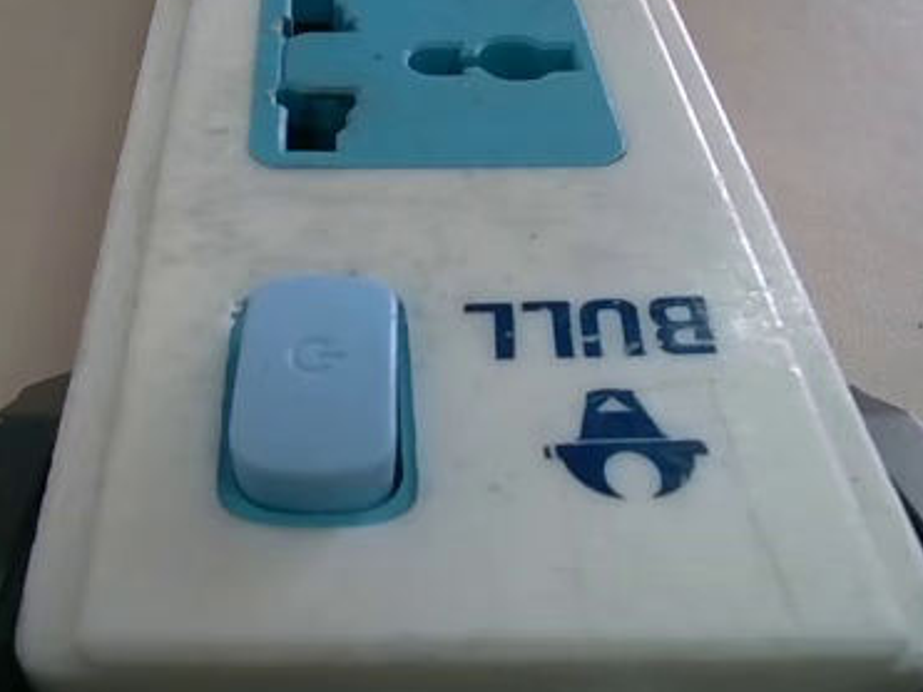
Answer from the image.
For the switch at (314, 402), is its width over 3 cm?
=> Nope
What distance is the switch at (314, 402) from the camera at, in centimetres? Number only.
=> 6.5
